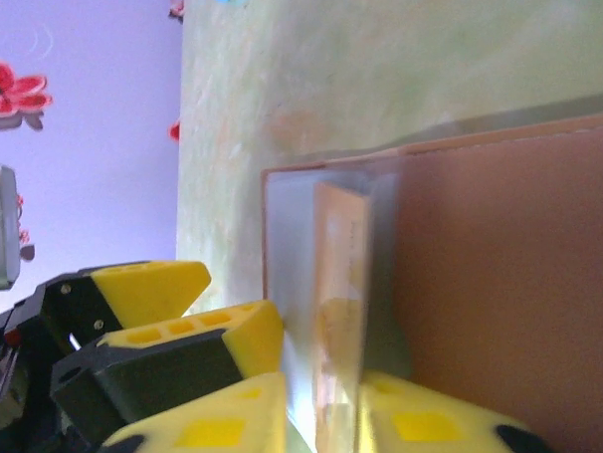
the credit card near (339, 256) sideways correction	right: 6 mm
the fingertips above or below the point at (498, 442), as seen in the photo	above
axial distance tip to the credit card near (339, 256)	28 mm
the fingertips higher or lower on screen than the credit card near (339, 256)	lower
